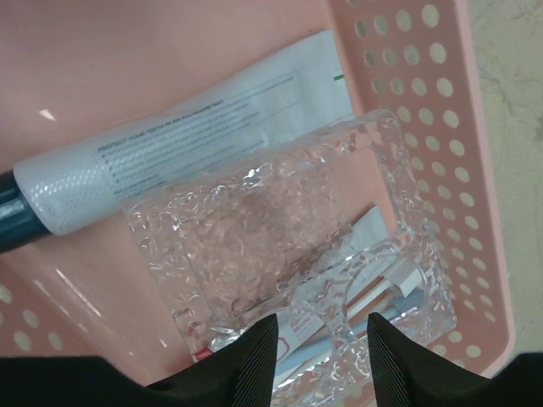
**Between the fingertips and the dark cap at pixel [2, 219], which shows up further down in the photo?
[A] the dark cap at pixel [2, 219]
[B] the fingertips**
[B] the fingertips

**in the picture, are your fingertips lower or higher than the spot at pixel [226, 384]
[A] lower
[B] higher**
[B] higher

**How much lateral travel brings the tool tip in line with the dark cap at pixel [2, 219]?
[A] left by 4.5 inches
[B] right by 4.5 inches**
[A] left by 4.5 inches

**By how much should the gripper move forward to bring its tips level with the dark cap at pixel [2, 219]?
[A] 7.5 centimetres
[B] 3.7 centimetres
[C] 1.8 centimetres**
[C] 1.8 centimetres

